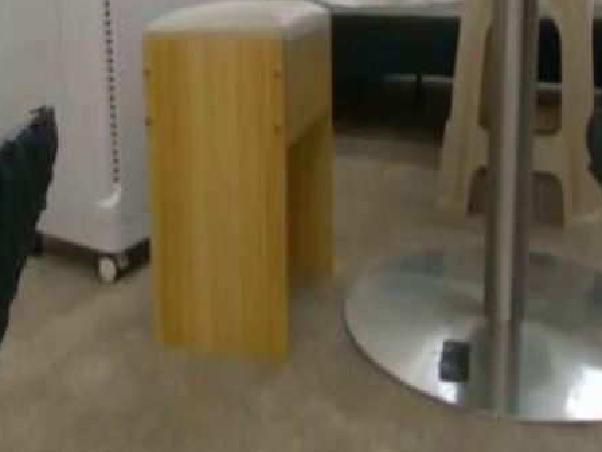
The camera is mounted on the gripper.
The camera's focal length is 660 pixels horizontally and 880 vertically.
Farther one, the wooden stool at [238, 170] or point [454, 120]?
Point [454, 120].

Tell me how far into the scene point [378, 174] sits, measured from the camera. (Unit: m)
1.983 m.

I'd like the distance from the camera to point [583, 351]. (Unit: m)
1.119 m.

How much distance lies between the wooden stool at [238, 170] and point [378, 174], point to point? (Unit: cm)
99.8 cm.

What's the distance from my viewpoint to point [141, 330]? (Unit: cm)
119.9 cm.

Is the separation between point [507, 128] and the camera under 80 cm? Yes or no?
No.

